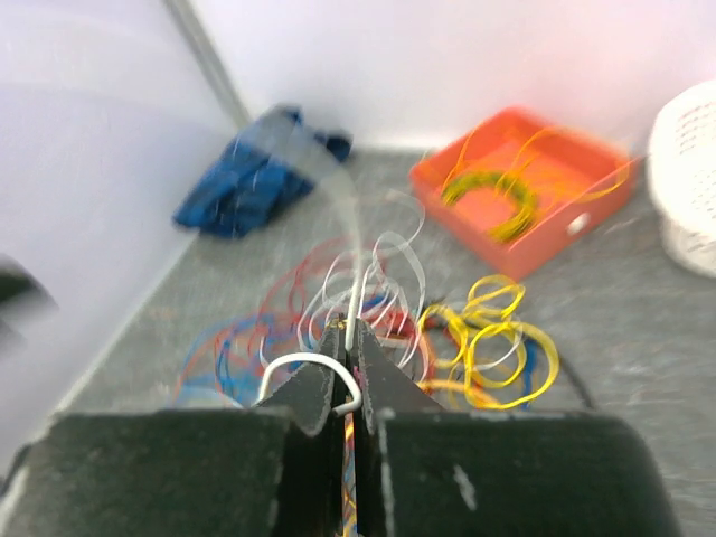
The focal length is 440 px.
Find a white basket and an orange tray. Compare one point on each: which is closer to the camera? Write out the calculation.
White basket: at (682, 144), depth ≈ 50.5 cm
Orange tray: at (573, 167), depth ≈ 56.2 cm
Depths: 50.5 < 56.2
Closer: white basket
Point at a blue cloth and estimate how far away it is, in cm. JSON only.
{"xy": [247, 187], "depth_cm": 65.4}
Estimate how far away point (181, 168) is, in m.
0.768
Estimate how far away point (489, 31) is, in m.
0.547
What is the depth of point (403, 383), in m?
0.092
